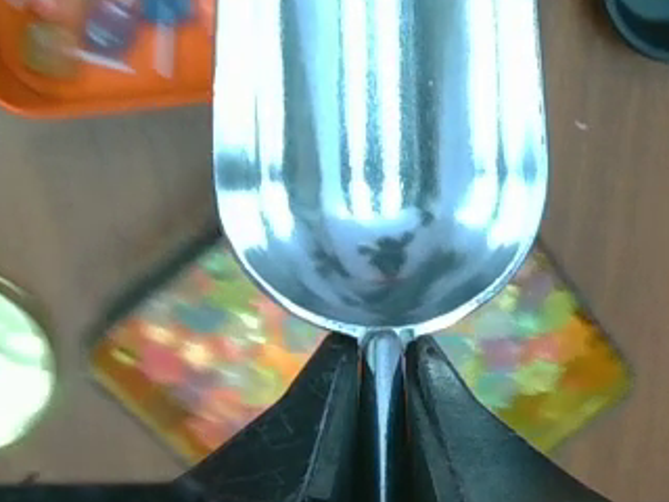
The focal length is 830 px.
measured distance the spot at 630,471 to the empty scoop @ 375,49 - 38.0 centimeters
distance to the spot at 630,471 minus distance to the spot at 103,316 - 6.6 centimeters
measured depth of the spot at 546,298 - 37.7 centimeters
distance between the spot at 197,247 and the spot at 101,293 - 4.8 centimeters
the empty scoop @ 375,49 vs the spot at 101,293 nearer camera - the empty scoop @ 375,49
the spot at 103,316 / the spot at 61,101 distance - 10.1 centimeters
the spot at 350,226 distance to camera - 12.0 centimeters
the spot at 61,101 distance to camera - 31.1 centimeters
